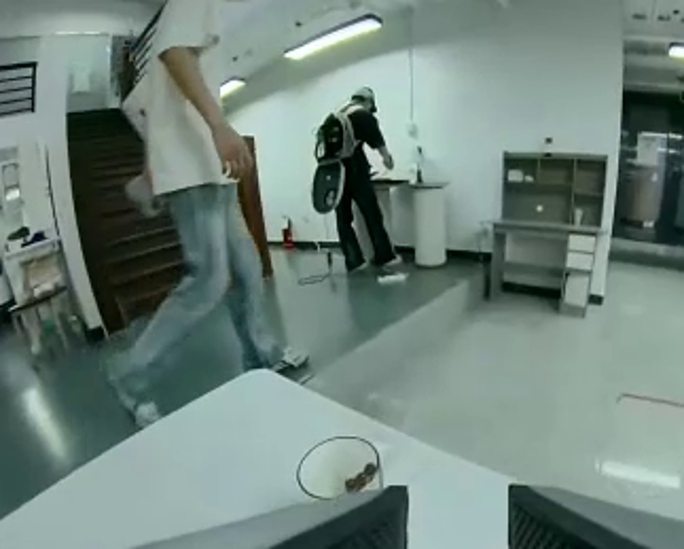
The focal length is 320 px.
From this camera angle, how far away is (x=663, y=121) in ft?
10.55

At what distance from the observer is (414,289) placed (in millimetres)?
2382

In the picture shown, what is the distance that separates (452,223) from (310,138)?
229.0 centimetres

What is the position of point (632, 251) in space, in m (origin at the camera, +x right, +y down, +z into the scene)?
(4.651, -0.624, 3.865)

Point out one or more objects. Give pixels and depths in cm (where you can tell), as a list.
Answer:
- cup [337,469]: 28.1 cm
- person [198,176]

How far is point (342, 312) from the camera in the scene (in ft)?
6.90

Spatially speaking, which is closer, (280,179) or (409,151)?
(409,151)

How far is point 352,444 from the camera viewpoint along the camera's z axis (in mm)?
311

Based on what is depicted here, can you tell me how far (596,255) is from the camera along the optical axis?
2.21 metres

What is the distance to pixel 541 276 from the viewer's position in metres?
2.56

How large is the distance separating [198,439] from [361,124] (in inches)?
115.93

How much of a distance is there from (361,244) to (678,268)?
4594 millimetres

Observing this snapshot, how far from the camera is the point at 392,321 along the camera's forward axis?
1.85 m

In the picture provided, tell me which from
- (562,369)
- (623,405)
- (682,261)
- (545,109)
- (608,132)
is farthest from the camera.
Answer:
(682,261)

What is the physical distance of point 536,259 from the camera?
255.5cm

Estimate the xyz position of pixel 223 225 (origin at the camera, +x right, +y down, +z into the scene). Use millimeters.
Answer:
(-387, -160, 1111)

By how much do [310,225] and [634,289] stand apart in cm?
418.6

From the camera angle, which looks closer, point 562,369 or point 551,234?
point 562,369
